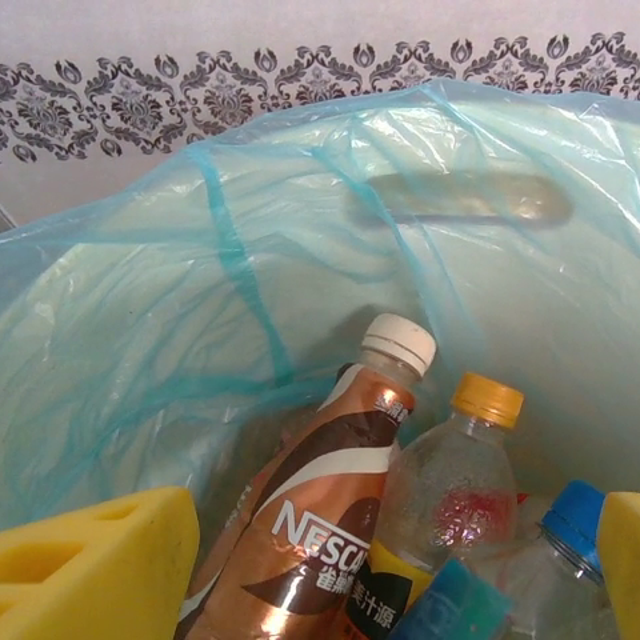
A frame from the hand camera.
Q1. Could the fingertips reach the brown-labelled bottle at x=308, y=512 only by traveling more than 20 centimetres in a straight line? (yes/no)
A1. no

Q2. On the image's horizontal axis, does the blue cap at x=572, y=512 fall left or right of the brown-labelled bottle at x=308, y=512?
A2. right

